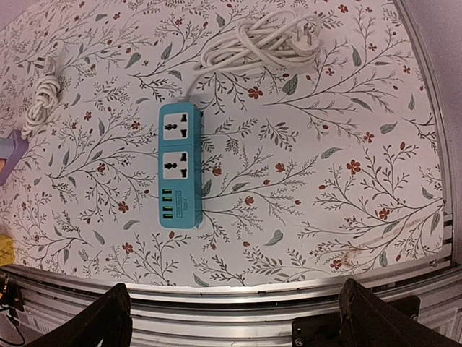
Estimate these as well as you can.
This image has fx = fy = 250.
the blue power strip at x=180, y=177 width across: 53 millimeters
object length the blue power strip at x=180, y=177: 157 millimeters
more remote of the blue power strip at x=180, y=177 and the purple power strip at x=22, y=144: the purple power strip
